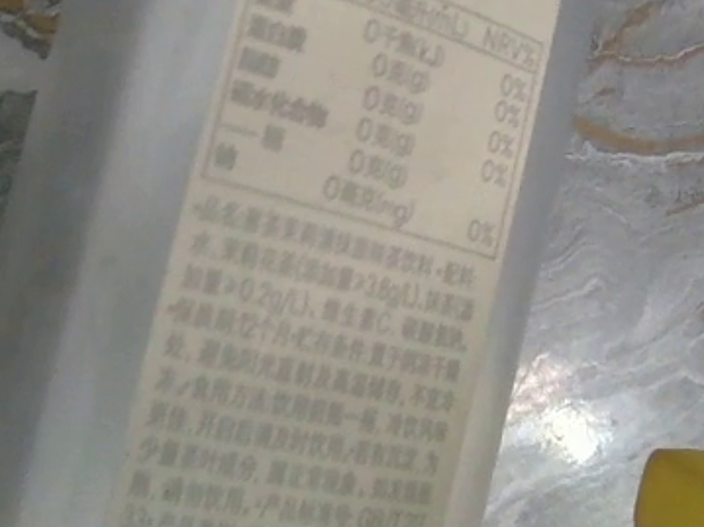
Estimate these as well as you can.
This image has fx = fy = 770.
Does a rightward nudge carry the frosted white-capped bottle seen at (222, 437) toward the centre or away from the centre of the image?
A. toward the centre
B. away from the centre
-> A
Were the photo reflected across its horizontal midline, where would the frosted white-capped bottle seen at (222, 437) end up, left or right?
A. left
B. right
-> A
